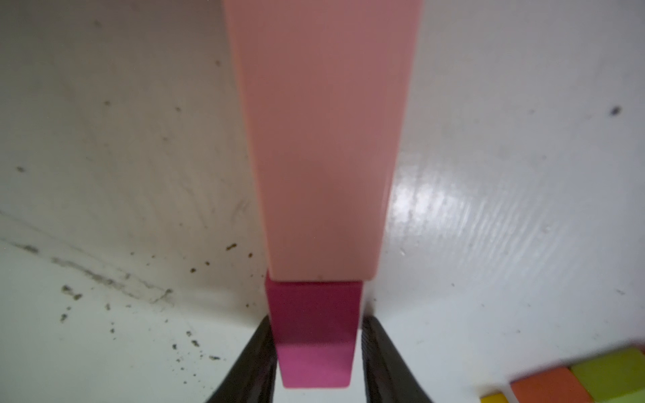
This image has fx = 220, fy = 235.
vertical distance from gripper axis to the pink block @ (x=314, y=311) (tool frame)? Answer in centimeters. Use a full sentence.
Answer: Relative to where the jaws point in the wrist view, the pink block @ (x=314, y=311) is 2.8 centimetres up.
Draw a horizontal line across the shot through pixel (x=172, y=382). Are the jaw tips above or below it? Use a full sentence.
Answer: The jaw tips appear above pixel (x=172, y=382) in the shot.
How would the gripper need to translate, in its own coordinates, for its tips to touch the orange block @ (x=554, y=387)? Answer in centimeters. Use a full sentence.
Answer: Your fingertips get to the orange block @ (x=554, y=387) if you move the hand 12.1 centimetres to the right, 4.6 centimetres down and 0.1 centimetres forward.
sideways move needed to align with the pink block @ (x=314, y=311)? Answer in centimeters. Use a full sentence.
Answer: The left/right gap between the gripper fingers and the pink block @ (x=314, y=311) measures 0.2 centimetres to the left.
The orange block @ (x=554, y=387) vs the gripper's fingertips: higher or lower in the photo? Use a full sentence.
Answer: The orange block @ (x=554, y=387) is lower in the photo.
